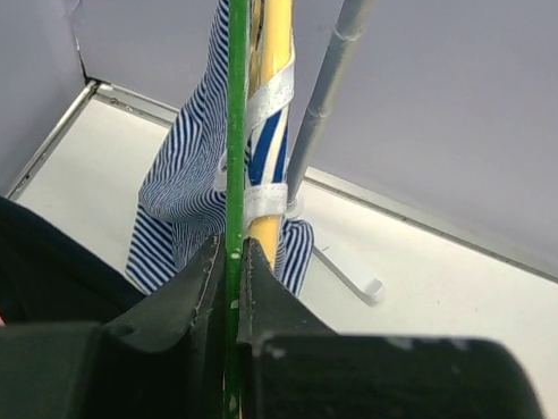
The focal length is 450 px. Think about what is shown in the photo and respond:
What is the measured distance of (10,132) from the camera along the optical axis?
0.605 m

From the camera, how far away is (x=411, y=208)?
729mm

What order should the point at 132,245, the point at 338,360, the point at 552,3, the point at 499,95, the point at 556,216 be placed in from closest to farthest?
the point at 338,360 < the point at 552,3 < the point at 499,95 < the point at 132,245 < the point at 556,216

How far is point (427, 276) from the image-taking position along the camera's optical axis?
672 millimetres

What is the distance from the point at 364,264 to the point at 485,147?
22.6 cm

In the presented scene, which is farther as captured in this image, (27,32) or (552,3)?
(27,32)

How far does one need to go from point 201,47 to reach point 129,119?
18.6cm

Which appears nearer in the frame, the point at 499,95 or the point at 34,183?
the point at 499,95

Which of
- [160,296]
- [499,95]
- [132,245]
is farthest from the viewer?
[132,245]

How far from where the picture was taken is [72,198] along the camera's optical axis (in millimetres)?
621

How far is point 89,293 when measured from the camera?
0.339 m

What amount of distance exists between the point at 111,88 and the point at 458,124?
1.771 feet

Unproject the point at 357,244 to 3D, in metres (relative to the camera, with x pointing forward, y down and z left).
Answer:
(0.675, 0.052, -0.116)

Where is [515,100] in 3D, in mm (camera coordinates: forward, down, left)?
(507, -122, -263)

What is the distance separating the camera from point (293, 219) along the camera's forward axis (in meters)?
0.632

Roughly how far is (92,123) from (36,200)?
152 mm

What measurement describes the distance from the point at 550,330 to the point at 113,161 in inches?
27.05

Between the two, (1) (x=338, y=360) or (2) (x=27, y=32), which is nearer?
(1) (x=338, y=360)

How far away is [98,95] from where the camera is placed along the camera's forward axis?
2.343 feet

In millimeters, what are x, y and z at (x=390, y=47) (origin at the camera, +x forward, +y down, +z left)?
(500, -181, -125)

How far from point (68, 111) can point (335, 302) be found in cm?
51.2

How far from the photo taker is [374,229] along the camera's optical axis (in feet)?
2.271

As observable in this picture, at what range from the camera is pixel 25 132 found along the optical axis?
25.11 inches
